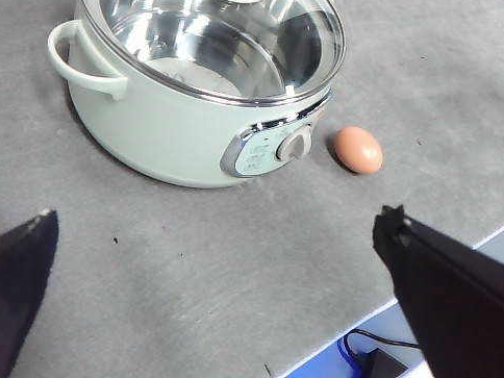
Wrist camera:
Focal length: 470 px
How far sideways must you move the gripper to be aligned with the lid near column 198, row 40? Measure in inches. I'd say 0.9 inches left.
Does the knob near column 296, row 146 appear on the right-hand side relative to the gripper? yes
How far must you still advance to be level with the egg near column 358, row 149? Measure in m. Roughly 0.349 metres ahead of the tips.
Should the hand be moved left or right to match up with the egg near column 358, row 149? Going by the photo, right.
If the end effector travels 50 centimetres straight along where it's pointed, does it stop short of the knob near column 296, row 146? no
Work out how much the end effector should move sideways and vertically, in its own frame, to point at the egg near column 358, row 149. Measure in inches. To line the gripper up with the egg near column 358, row 149 in its own frame, it should move 5.8 inches right and 4.9 inches down.
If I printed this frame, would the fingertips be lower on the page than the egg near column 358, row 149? Yes.
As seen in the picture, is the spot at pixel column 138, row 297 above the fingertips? No.
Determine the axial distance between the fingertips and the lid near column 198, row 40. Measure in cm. Close to 41.6 centimetres.
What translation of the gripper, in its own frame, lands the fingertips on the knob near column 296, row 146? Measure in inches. Shift 2.6 inches right, 3.3 inches down and 10.1 inches forward.
